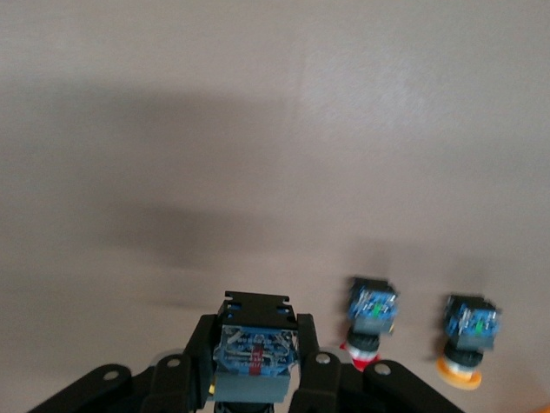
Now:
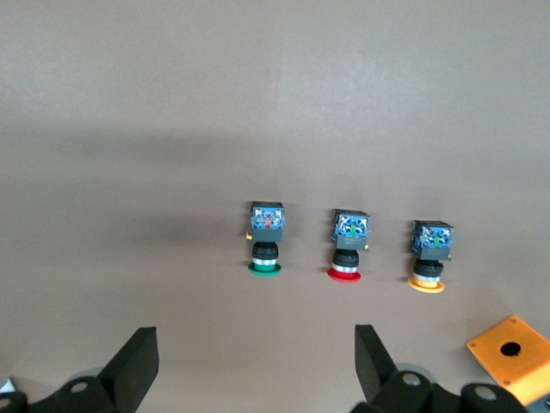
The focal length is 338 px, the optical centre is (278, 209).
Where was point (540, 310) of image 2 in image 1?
out of view
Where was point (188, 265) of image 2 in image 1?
[164, 333]
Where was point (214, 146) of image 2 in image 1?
[204, 192]
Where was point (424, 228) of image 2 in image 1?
[465, 310]
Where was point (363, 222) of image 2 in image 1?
[390, 300]
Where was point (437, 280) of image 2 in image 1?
[473, 370]
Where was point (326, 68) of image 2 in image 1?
[360, 101]
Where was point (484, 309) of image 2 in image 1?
[520, 395]
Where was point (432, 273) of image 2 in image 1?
[468, 362]
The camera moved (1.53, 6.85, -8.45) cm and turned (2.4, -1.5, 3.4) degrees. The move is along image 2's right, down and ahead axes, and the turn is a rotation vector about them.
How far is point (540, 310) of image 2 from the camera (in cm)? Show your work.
Match in image 1: out of view, so can't triangulate
Estimated depth ≈ 42.1 cm
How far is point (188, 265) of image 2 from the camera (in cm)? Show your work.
Match in image 1: (164, 333)
Lens distortion: small
Corrected for the turn = (164, 333) rotated by (-2.4, 1.5, -3.4) degrees = (180, 355)
Parallax in y = 355 − 265 = 90 px
Pixels from centre = 355 − 209 = 146 px
Depth = (focal length × move down − pixels from centre × move ahead) ÷ parallax = (338 × 6.85 − 146 × (-8.45)) ÷ 90 = (2315.3 − (-1233.7)) ÷ 90 = 3549 ÷ 90 = 39.4 cm
